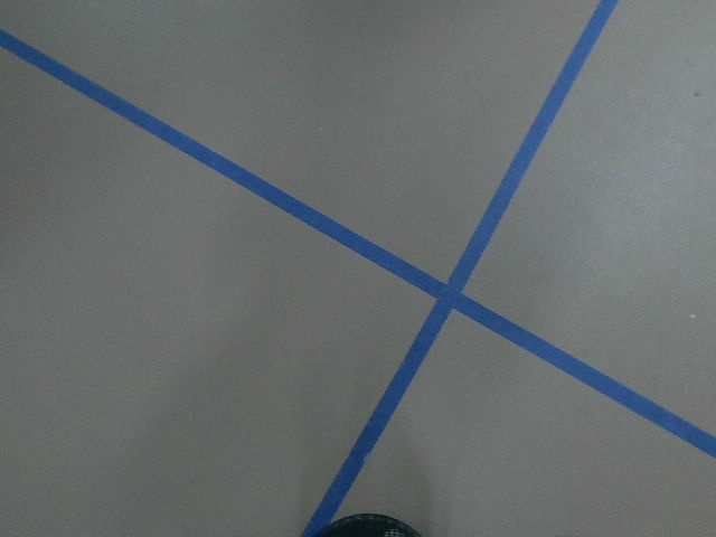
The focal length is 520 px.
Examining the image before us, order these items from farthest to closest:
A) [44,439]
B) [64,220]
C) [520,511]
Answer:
1. [64,220]
2. [44,439]
3. [520,511]

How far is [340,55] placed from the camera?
0.331 metres

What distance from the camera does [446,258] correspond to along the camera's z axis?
0.306 meters

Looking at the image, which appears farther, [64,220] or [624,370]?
[64,220]

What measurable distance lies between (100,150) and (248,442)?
204 mm

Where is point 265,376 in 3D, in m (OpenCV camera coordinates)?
(-0.053, 0.064, 0.299)

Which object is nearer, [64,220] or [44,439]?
[44,439]

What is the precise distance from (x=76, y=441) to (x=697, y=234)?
381mm

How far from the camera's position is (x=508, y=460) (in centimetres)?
28.4

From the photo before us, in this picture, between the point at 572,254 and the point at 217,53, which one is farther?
the point at 217,53

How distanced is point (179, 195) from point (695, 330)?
314mm

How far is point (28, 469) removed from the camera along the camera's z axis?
0.973 feet

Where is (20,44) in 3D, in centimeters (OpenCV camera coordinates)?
(-22.6, -14.9, 34.3)

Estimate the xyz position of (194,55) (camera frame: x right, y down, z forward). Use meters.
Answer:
(-0.107, -0.138, 0.336)

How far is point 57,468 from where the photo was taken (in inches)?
11.65

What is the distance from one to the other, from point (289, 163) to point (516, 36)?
16.6 cm

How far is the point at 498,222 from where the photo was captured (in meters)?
0.308

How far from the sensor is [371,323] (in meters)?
0.301

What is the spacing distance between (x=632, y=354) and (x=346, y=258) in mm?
172

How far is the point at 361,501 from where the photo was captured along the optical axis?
285 mm

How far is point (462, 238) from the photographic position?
30.7 cm

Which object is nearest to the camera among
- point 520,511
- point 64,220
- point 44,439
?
point 520,511

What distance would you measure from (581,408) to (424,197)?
0.490 feet
